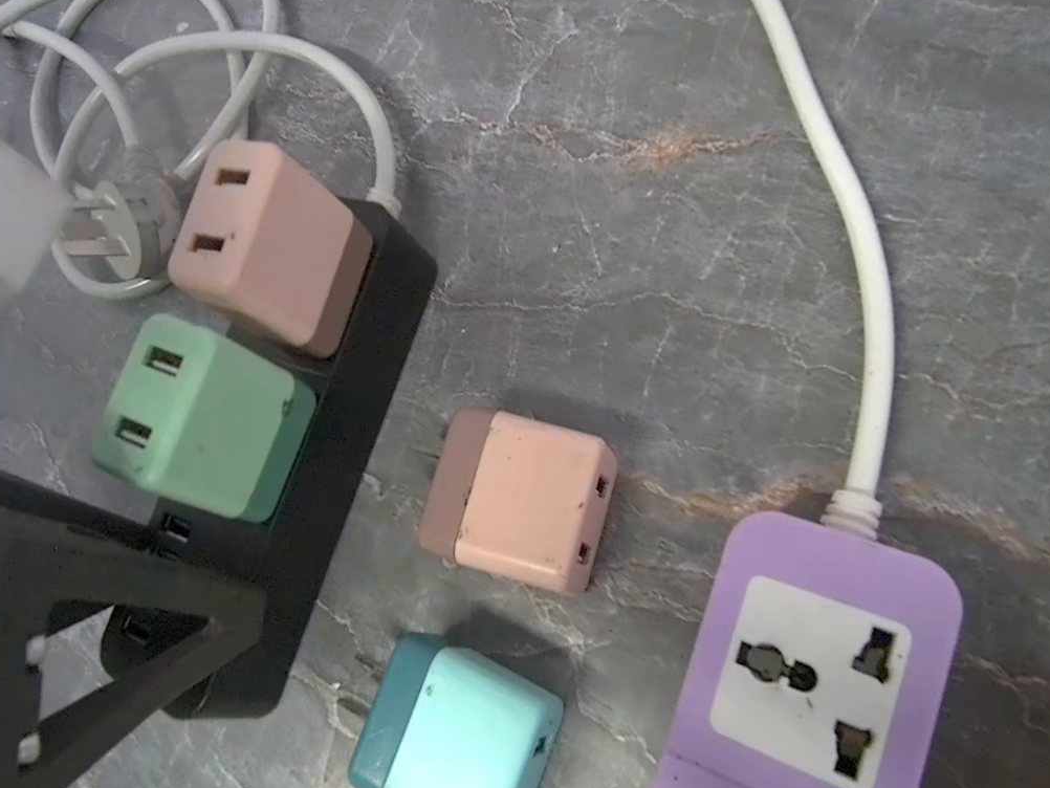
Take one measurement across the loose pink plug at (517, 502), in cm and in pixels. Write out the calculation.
Physical size ≈ 4.0 cm
Edges: (498, 575), (540, 422)
Apparent size = √((540 - 498)² + (575 - 422)²) = 159 px
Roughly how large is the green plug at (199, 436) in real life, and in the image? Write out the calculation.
Physical size ≈ 4.1 cm
Edges: (172, 502), (238, 344)
Apparent size = √((238 - 172)² + (502 - 344)²) = 171 px
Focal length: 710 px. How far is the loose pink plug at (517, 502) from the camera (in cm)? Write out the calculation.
Distance = focal length · physical size / apparent size = 710 · 4.0 / 159 = 17.9 cm
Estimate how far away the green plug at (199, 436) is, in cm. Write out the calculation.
Distance = focal length · physical size / apparent size = 710 · 4.1 / 171 = 17.0 cm
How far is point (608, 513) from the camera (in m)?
0.208
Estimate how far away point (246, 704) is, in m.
0.214
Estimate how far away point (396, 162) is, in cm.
26.1
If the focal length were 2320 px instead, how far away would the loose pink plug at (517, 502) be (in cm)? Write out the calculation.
Distance = focal length · physical size / apparent size = 2320 · 4.0 / 159 = 58.4 cm
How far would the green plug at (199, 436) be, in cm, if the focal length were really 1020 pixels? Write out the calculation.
Distance = focal length · physical size / apparent size = 1020 · 4.1 / 171 = 24.5 cm
